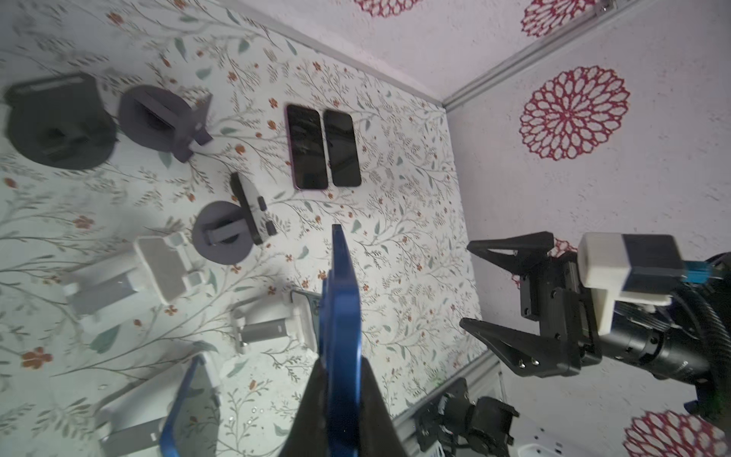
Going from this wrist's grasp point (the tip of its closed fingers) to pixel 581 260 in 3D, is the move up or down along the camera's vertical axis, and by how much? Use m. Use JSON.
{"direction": "up", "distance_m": 0.026}

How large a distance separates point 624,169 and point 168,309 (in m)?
0.907

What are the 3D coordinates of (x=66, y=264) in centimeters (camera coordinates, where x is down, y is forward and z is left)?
(3.7, 26.5, 28.7)

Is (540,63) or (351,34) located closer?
(351,34)

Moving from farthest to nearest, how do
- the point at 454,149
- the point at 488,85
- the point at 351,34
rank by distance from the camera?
the point at 454,149 > the point at 488,85 > the point at 351,34

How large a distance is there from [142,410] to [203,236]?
0.189 m

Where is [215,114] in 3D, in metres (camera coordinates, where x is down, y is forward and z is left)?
(-0.158, 0.383, 0.191)

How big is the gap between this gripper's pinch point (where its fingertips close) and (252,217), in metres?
0.181

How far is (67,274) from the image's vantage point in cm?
26.3

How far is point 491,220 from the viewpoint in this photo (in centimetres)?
79.0

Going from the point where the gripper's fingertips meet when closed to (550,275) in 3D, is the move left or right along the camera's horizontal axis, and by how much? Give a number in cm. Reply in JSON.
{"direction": "right", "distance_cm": 22.6}

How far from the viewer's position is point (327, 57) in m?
0.544

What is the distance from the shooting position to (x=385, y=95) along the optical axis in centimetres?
64.7

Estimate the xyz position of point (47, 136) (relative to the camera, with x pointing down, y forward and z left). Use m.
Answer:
(-0.078, 0.233, 0.271)

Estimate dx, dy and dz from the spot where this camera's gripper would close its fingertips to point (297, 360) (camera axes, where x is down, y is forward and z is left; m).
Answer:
(0.143, 0.303, 0.070)

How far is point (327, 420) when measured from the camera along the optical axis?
2.63 inches

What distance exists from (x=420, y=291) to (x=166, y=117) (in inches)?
22.17

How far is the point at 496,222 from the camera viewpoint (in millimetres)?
781

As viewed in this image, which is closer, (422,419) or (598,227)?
(422,419)

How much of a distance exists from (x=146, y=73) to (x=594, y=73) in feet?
2.980

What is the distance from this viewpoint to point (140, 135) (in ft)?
1.054

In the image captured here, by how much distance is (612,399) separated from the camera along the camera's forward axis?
600 millimetres

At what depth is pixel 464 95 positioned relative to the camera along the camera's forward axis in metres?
0.818

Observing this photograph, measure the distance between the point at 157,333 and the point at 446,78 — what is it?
87.2 centimetres

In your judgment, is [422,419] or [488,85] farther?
[488,85]

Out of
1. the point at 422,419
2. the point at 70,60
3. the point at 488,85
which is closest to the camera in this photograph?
the point at 70,60

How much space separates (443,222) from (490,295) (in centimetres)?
28.2
